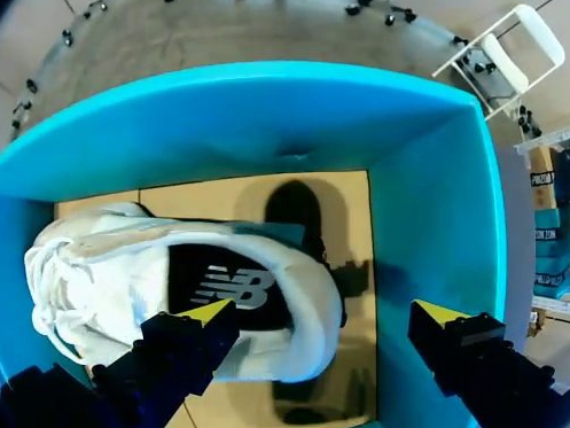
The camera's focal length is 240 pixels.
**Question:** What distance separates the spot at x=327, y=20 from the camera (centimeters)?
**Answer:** Estimated at 107.1 centimeters.

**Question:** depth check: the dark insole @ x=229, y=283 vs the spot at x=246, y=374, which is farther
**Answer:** Looks like the dark insole @ x=229, y=283.

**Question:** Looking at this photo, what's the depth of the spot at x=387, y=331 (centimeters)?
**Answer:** The spot at x=387, y=331 sits about 17.9 centimeters away.

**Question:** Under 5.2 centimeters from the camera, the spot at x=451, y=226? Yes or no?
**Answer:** no

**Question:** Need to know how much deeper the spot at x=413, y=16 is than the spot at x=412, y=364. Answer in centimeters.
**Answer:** Estimated 93.5 centimeters.

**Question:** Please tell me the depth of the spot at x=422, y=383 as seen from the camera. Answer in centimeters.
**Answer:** Roughly 12.0 centimeters.

